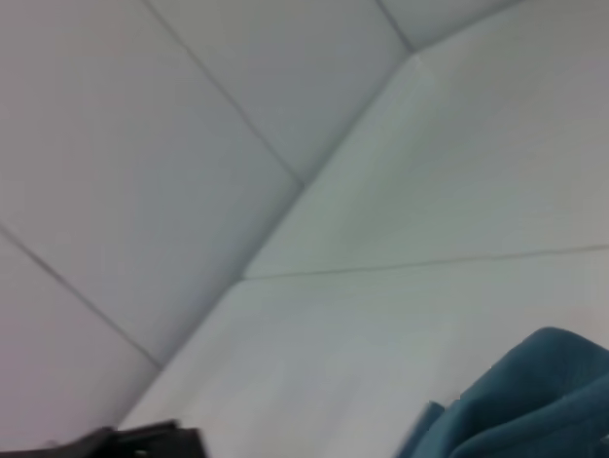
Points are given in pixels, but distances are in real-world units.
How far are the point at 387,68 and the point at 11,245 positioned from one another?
0.745 m

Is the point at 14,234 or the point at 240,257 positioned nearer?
the point at 14,234

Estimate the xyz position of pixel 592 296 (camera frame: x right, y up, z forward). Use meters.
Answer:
(0.199, -0.047, 0.408)

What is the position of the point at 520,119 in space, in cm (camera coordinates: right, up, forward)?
(24.5, 12.4, 67.0)

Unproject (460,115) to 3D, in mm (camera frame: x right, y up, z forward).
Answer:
(210, 152, 795)

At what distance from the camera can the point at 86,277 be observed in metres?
0.842

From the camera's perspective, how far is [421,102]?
0.933 meters

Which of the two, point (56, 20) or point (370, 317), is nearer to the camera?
point (370, 317)

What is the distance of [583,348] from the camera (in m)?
0.362

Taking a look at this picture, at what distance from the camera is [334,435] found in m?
0.485

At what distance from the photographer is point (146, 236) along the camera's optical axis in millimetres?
889

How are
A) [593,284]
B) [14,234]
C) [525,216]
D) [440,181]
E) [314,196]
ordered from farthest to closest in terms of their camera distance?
[314,196] > [14,234] > [440,181] > [525,216] > [593,284]

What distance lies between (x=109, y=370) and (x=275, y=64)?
0.563 metres

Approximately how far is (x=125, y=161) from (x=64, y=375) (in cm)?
31.3

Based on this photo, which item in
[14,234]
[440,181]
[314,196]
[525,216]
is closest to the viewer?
[525,216]

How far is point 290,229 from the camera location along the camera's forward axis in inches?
36.12

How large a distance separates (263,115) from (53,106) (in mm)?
329

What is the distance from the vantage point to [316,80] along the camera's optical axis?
106.7cm

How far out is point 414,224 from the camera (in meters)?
0.655

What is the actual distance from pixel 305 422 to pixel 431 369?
0.130 m

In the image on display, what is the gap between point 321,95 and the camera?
107.3 cm

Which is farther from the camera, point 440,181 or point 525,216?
point 440,181

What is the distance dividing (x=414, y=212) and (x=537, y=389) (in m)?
0.341
